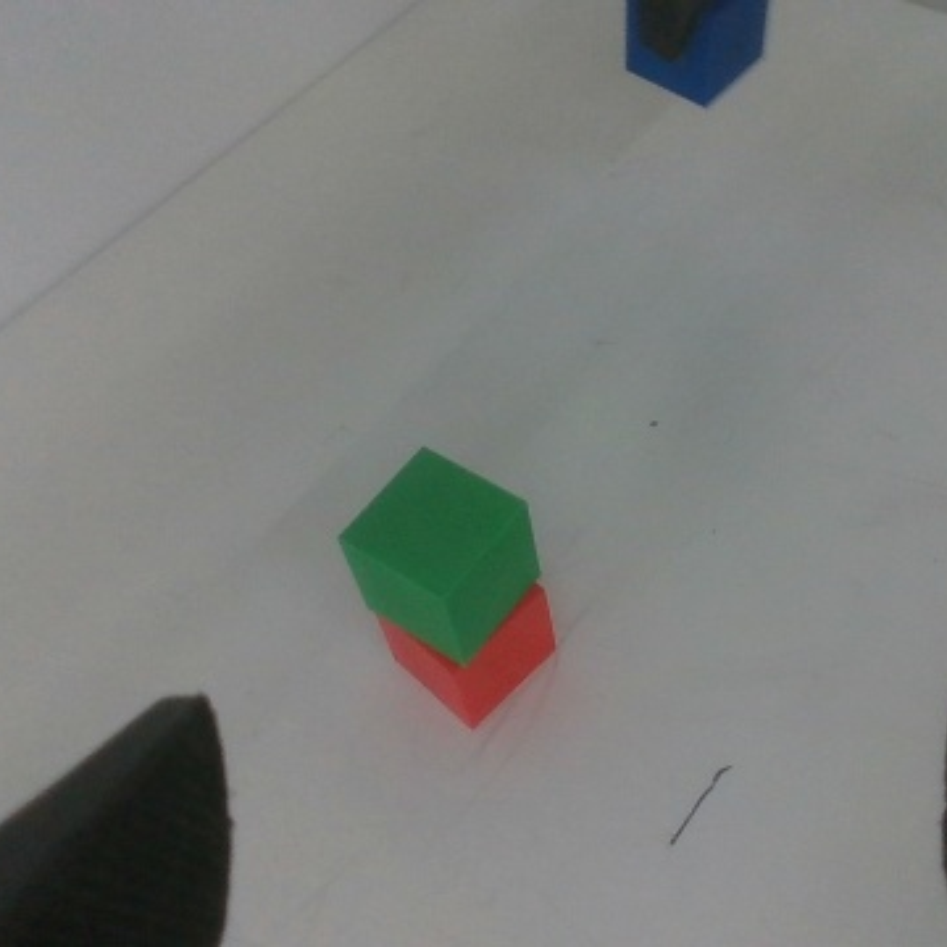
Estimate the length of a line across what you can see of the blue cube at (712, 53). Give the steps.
True size ≈ 5.6 cm
Endpoints: (627, 53), (761, 53)
Size in pixels = 761 − 627 = 134 px
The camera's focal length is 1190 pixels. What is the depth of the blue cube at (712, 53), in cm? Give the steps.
Depth = focal length × true size ÷ size in pixels = 1190 × 5.6 ÷ 134 = 49.7 cm
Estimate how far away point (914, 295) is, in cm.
62.5
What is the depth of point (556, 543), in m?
0.56
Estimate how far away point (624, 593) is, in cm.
54.1
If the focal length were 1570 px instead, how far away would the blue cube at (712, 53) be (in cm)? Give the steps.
Depth = focal length × true size ÷ size in pixels = 1570 × 5.6 ÷ 134 = 65.6 cm
